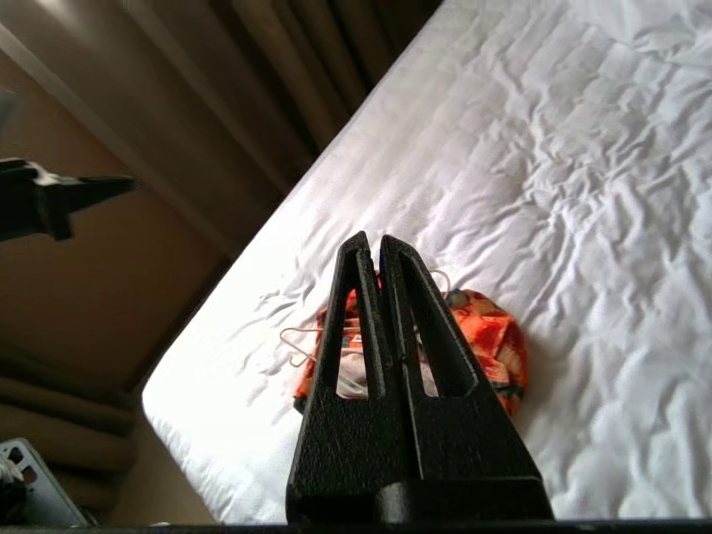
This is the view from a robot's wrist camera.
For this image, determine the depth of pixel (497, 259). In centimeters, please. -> 76.6 centimeters
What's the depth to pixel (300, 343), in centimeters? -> 83.5 centimeters
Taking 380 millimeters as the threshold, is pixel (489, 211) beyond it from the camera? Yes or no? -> yes
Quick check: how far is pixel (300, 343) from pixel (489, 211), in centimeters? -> 39.7 centimeters
